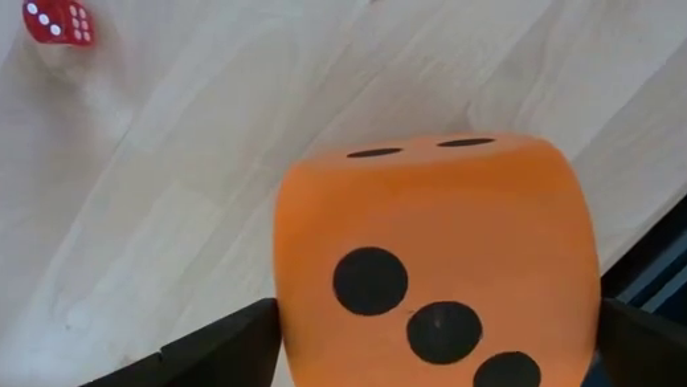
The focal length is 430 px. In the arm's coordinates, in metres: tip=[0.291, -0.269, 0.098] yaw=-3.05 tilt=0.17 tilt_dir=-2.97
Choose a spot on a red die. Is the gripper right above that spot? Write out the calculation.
Red die: pixel (58, 21)
Going straight down, the gripper lands at: (432, 317)
Gap right in the picture ≈ -0.105 m
Gap up in the picture ≈ 0.077 m
Picture right, in the arm's axes = (cos(yaw), sin(yaw)) = (cos(-3.05), sin(-3.05)) = (-0.996, -0.091)
Picture up, in the arm's axes = (-sin(yaw), cos(yaw)) = (0.091, -0.996)
Move = gap right × picture right + gap up × picture up = -0.105 × (-0.996, -0.091) + 0.077 × (0.091, -0.996) = (0.112, -0.067) m
Target = tip + move = (0.291, -0.269) + (0.112, -0.067) = (0.403, -0.336) m
Distance to move = √(0.112² + (-0.067)²) = 0.131 m
Lined up (within 0.02 m)? 0.131 ≥ 0.02, so no
